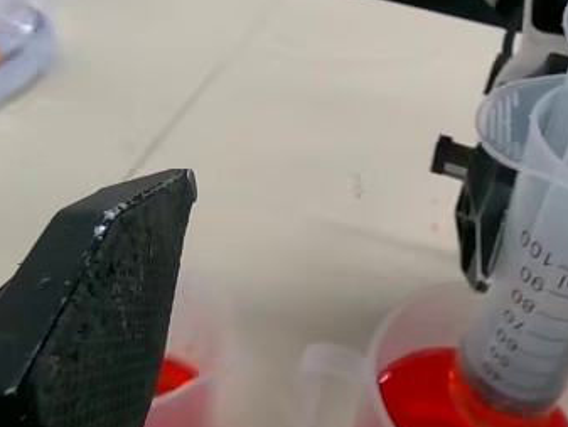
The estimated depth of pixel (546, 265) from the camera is 15.2 centimetres.
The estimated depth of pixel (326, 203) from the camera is 44.5 centimetres.
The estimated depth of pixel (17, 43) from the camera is 50.9 centimetres.
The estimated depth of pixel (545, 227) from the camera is 14.7 centimetres.
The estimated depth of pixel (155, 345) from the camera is 8.9 centimetres.
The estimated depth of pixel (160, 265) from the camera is 9.1 centimetres.
